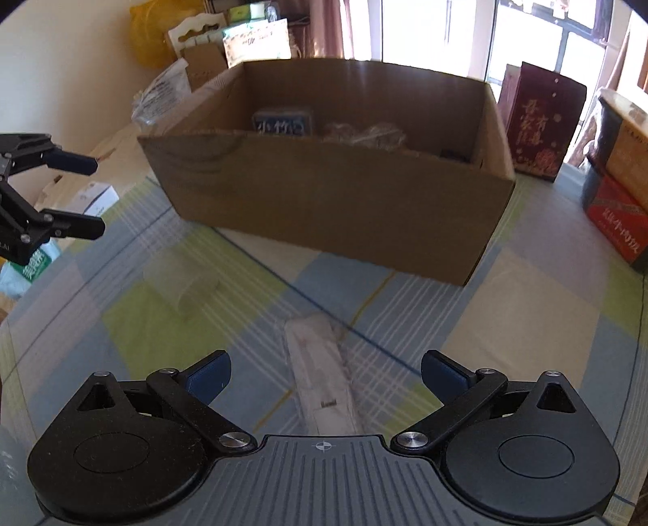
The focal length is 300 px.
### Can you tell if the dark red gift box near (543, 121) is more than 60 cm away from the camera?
no

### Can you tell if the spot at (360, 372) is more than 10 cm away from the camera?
yes

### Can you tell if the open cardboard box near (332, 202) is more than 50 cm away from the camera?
no

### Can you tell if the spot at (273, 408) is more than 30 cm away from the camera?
no

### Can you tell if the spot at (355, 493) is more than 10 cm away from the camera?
no

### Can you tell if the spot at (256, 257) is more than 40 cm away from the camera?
no

